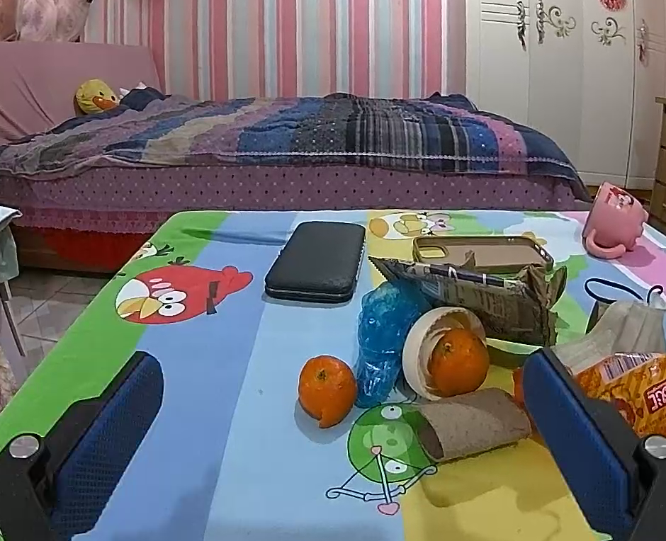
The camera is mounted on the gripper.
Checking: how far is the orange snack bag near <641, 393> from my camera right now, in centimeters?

19.8cm

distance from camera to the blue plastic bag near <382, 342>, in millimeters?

278mm

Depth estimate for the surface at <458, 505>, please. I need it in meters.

0.194m

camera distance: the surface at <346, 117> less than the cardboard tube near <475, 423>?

no

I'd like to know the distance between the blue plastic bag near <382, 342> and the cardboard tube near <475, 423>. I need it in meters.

0.084m

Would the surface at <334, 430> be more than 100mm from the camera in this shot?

yes

